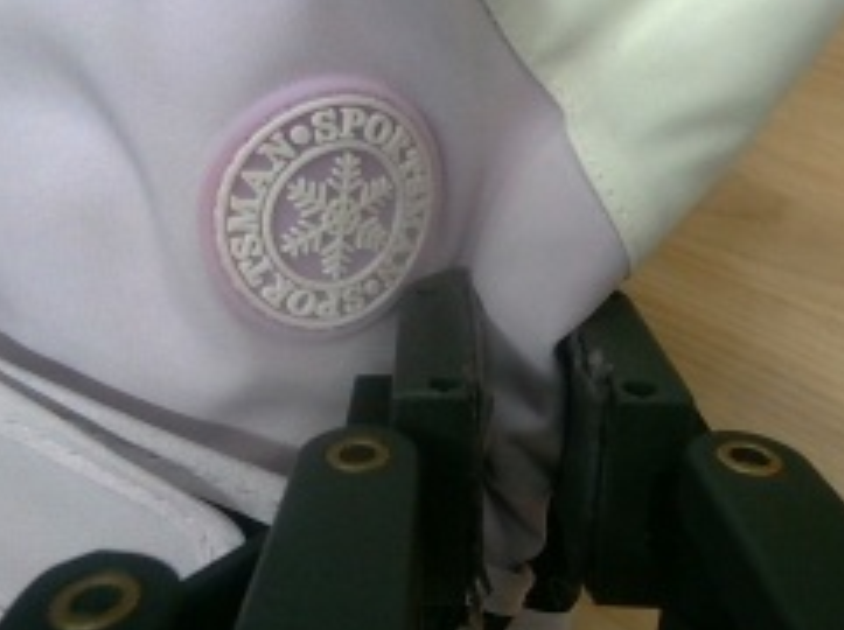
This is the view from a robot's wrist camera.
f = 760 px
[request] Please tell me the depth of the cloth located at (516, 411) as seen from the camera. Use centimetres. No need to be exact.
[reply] 9
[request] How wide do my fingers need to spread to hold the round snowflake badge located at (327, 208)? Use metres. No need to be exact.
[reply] 0.03
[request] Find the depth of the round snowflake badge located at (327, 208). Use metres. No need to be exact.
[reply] 0.08
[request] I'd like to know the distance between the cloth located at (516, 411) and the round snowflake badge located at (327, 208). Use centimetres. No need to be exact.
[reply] 3
